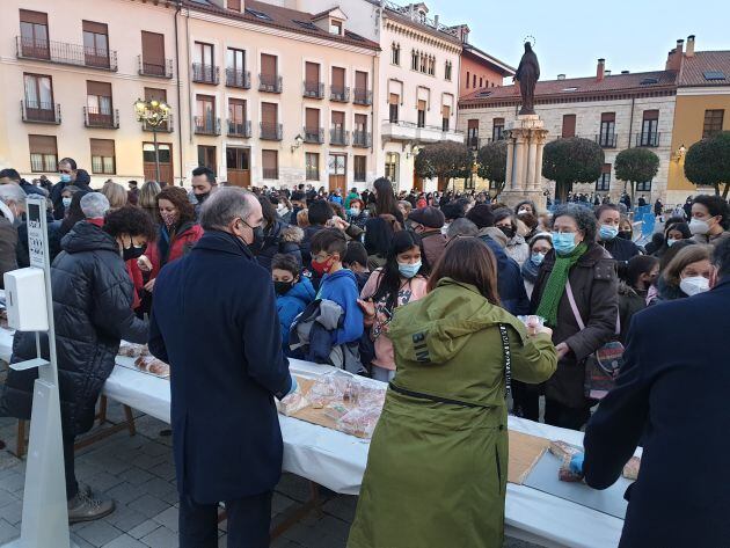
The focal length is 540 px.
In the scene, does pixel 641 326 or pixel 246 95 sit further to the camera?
pixel 246 95

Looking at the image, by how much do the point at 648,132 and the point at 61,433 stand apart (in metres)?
41.4

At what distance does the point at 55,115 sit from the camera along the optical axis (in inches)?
922

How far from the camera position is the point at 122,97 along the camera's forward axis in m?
25.1

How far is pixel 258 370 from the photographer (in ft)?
6.98

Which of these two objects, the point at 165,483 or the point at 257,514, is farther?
the point at 165,483

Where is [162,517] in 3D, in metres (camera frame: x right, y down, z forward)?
(-1.21, 1.45, 3.22)

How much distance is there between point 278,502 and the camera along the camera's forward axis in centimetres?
341

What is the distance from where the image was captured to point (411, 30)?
117 ft

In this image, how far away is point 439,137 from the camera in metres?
37.8

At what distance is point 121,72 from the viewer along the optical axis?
2489cm

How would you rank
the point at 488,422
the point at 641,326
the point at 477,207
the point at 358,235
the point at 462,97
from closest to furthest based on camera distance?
1. the point at 641,326
2. the point at 488,422
3. the point at 477,207
4. the point at 358,235
5. the point at 462,97

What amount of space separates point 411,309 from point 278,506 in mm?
2067

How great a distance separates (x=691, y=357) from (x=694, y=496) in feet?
1.19

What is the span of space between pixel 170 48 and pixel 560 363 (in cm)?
2768

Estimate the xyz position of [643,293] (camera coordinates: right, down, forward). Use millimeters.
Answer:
(1976, 140, 3820)

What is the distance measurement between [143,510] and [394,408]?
2192mm

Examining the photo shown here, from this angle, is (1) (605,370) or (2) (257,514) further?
(1) (605,370)

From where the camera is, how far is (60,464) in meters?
2.76

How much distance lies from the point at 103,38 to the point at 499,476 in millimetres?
28200

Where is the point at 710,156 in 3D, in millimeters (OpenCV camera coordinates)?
(17605, -5957, 27422)

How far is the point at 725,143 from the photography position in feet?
87.8

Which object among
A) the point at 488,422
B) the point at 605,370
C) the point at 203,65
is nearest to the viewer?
the point at 488,422
